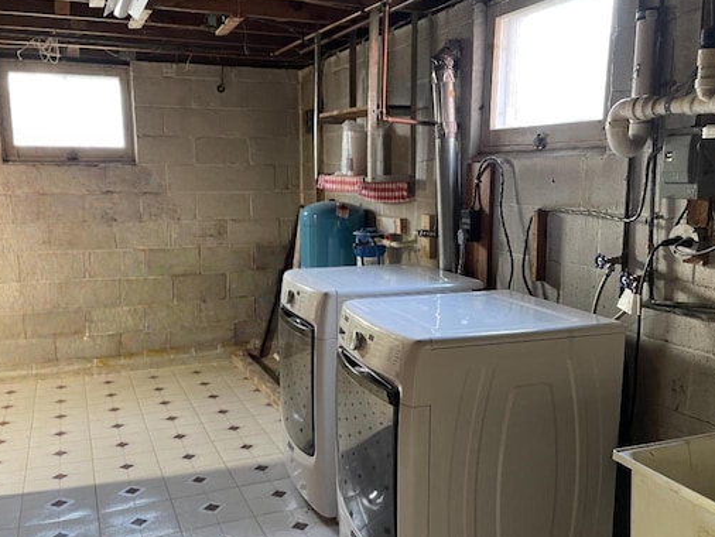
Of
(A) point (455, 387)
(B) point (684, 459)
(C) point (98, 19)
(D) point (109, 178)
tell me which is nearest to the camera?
(B) point (684, 459)

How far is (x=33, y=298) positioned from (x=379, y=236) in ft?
8.84

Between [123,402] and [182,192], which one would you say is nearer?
[123,402]

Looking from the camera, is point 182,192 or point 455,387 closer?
point 455,387

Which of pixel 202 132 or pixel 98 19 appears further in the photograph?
pixel 202 132

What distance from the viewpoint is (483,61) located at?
3093 mm

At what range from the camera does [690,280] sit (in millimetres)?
2127

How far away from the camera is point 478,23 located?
10.1 ft

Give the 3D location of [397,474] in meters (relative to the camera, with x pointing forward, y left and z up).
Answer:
(1.98, -0.12, -0.62)

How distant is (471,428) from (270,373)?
9.94ft

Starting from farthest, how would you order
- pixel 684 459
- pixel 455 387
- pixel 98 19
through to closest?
pixel 98 19, pixel 455 387, pixel 684 459

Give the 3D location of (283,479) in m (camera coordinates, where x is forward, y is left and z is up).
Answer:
(3.24, 0.37, -1.04)

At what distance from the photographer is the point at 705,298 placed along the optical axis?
2081 millimetres

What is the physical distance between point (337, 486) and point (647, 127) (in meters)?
1.74

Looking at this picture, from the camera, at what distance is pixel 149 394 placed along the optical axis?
4517mm

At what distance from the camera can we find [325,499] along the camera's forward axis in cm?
279

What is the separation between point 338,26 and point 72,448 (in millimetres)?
2842

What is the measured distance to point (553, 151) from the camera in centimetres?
270

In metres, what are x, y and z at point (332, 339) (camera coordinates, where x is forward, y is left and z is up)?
(2.69, 0.10, -0.29)

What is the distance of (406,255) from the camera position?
3.89 meters

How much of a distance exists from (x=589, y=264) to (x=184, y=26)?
9.20 feet

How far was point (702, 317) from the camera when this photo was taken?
2.07 meters

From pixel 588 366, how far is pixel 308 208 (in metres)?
2.66
